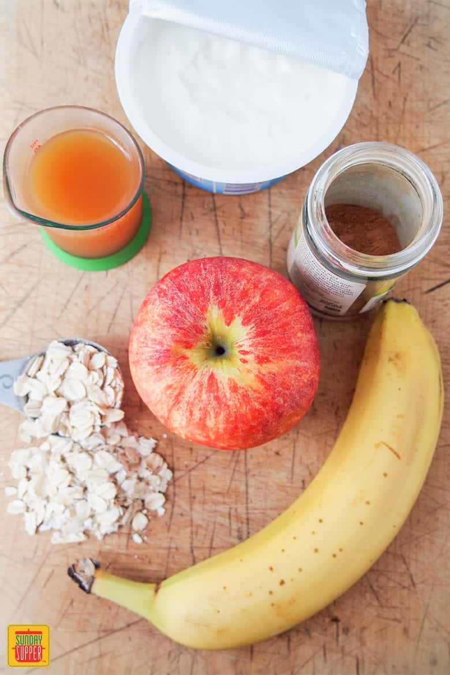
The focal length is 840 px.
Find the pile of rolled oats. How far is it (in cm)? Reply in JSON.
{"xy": [82, 452], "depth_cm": 37.1}
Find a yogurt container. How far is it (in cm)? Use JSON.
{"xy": [227, 104], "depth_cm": 35.6}
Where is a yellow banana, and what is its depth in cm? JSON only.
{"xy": [317, 516], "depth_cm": 34.0}
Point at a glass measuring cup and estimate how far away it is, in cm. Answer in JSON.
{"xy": [72, 232], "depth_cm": 34.0}
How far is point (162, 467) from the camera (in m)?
0.375
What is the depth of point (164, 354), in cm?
31.8
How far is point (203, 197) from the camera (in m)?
0.389
